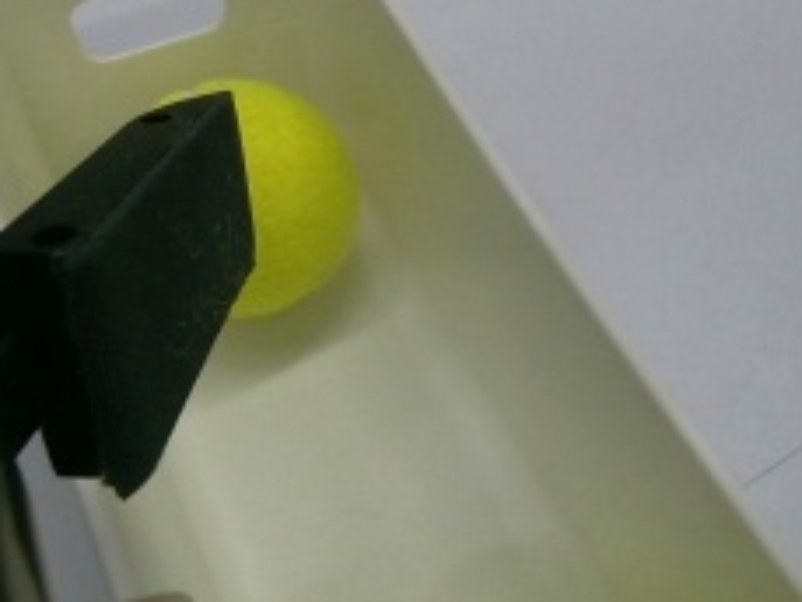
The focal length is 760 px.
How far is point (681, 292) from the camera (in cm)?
26.4
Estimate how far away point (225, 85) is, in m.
0.216
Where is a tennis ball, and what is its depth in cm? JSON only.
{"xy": [302, 176], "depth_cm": 20.4}
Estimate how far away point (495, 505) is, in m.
0.215
